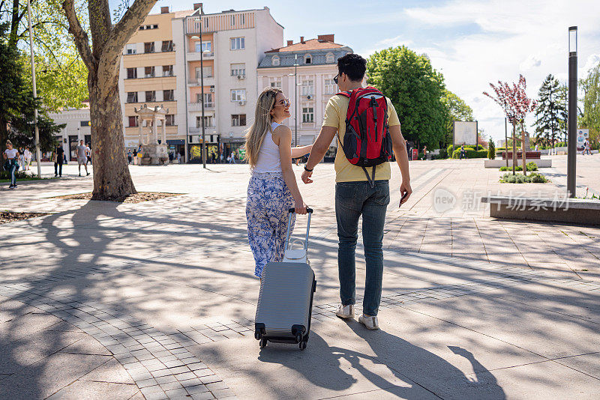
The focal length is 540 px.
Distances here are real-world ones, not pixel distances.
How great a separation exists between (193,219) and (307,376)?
7889 millimetres

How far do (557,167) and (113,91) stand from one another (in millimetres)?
26101

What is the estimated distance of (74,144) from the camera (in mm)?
68438

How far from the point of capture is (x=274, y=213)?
454cm

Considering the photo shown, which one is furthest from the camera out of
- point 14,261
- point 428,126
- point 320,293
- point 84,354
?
point 428,126

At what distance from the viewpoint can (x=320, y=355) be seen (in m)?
3.58

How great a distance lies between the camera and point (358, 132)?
12.7 feet

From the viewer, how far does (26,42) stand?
27.1 metres

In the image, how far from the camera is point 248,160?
469 centimetres

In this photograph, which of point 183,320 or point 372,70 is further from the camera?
point 372,70

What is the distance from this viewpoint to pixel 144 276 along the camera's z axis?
5918 mm

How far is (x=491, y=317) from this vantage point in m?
4.32

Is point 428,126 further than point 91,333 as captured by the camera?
Yes

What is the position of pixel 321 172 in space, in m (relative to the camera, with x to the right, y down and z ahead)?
(1.14, -1.46, 29.08)

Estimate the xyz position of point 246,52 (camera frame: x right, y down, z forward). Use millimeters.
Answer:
(-6346, -17441, 64375)

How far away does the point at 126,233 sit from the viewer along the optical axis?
9.11 metres

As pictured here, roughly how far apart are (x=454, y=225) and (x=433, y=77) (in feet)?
182

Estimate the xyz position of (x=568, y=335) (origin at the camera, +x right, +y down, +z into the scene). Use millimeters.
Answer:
(1901, 960, 3857)

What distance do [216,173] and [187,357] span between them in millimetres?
26961

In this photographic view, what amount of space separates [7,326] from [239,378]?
2137mm

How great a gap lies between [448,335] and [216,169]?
32.6 m

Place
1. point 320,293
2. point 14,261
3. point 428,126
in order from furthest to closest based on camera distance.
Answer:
1. point 428,126
2. point 14,261
3. point 320,293
